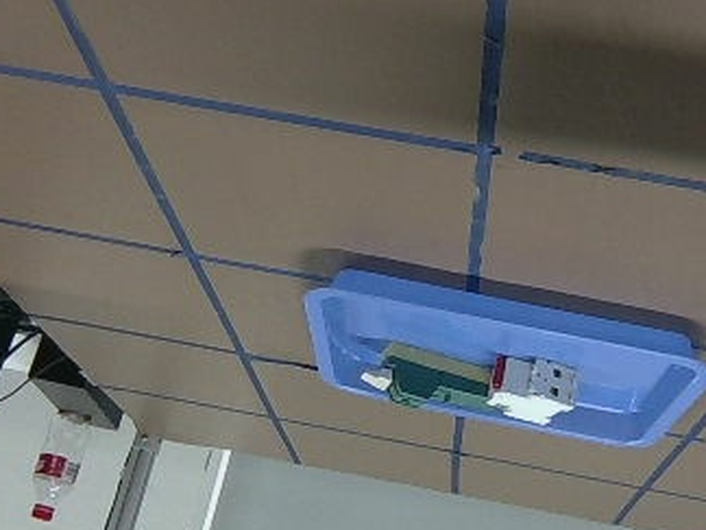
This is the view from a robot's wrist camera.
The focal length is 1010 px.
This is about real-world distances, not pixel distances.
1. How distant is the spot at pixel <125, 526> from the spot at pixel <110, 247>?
0.730 m
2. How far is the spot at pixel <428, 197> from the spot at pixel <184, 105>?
0.167 m
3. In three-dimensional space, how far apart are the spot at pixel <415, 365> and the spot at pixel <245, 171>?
0.307 m
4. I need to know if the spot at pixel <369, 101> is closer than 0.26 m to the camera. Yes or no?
no
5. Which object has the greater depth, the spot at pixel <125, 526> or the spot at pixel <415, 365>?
the spot at pixel <125, 526>
